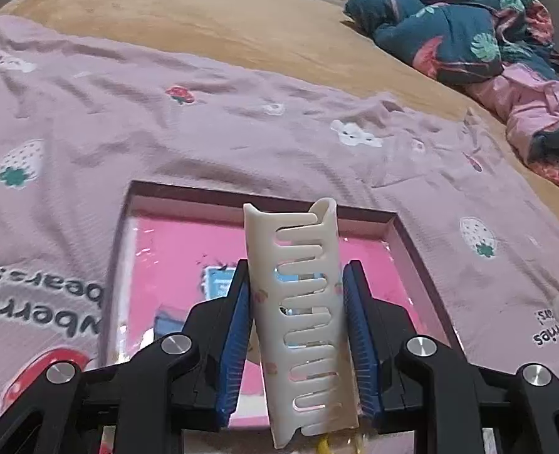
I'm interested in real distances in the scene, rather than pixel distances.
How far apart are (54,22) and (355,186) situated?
0.713m

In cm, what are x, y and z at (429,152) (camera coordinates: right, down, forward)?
(27.4, -13.2, 65.9)

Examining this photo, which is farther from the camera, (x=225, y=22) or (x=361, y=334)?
(x=225, y=22)

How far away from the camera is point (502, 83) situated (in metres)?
0.977

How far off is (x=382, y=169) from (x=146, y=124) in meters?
0.342

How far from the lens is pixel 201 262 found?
360 mm

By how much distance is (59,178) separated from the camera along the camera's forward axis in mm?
350

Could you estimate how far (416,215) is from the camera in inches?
19.58

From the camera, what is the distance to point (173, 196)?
37.5 cm

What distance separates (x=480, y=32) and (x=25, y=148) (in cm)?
124.8

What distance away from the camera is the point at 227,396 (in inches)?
2.95

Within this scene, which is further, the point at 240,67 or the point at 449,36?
the point at 449,36

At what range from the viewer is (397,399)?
0.071 metres

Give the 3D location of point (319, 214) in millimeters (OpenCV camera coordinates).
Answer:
(12, -4, 115)

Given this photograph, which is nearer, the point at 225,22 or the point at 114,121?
the point at 114,121

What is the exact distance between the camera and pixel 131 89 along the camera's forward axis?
50.0 centimetres

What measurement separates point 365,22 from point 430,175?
3.155 ft
